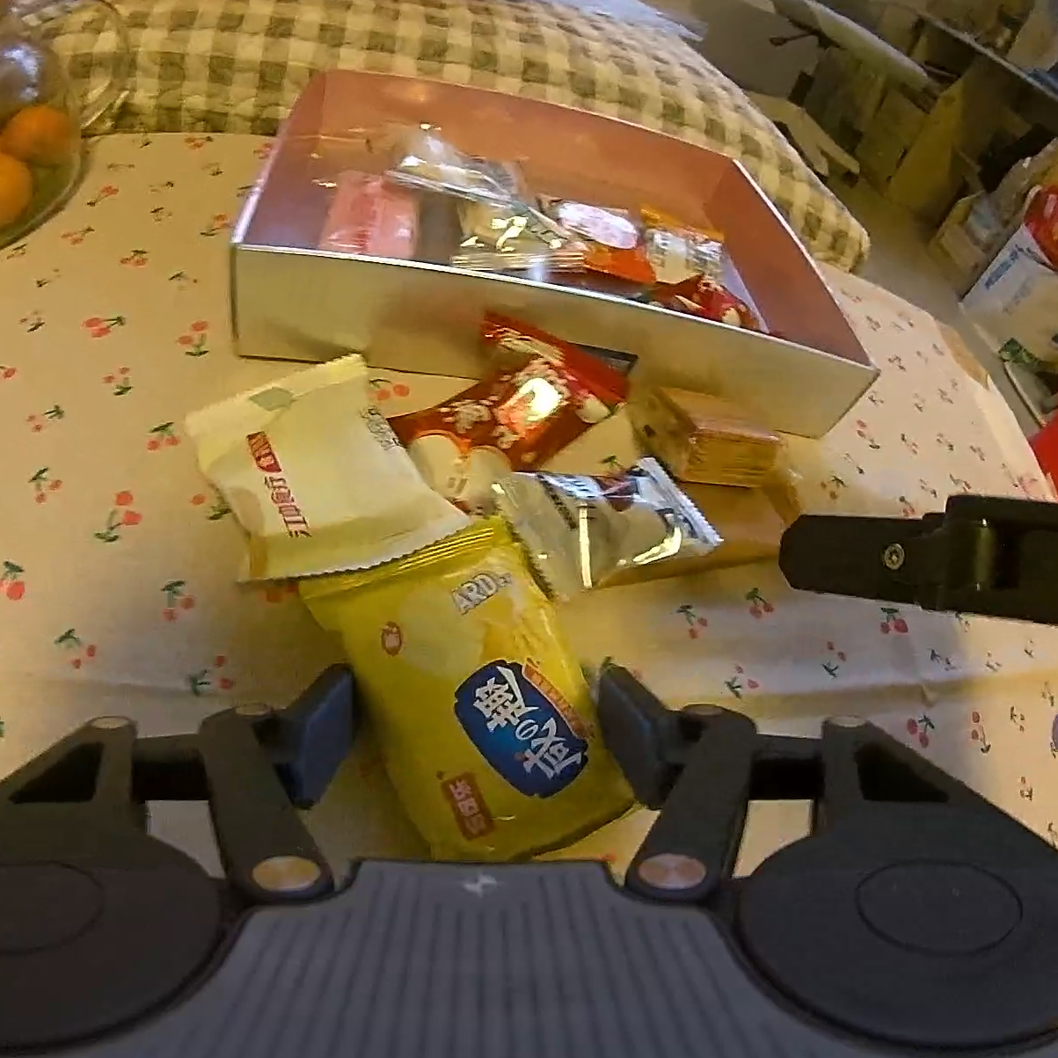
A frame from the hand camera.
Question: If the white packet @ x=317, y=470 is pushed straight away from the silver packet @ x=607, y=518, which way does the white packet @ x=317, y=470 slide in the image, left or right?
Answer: Left.

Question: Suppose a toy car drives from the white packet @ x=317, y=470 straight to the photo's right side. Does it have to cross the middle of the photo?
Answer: Yes.

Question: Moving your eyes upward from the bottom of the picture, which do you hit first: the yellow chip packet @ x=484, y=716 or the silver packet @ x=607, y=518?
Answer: The yellow chip packet.

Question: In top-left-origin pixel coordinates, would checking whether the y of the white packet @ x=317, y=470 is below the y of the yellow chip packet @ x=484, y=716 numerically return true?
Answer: Yes.

